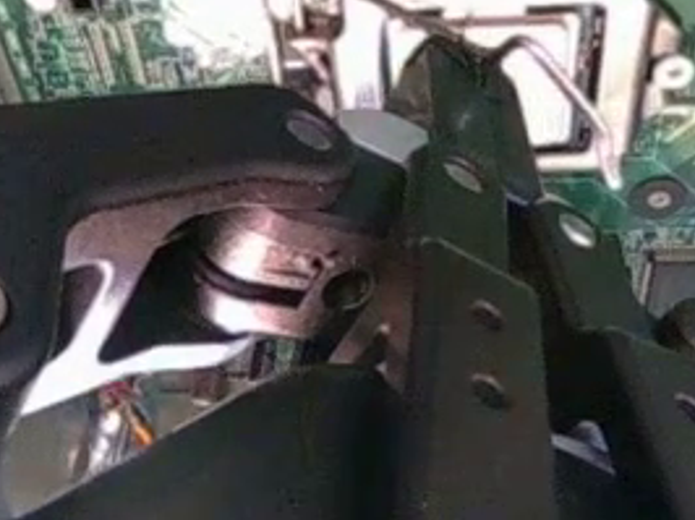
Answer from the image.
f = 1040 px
- the spot at (56, 56) depth from viewpoint: 194 millimeters.
- viewer distance to the spot at (275, 207): 109 millimeters.
- the spot at (64, 260) depth (from camera): 82 millimeters.
- the spot at (325, 249) range from camera: 113 millimeters.
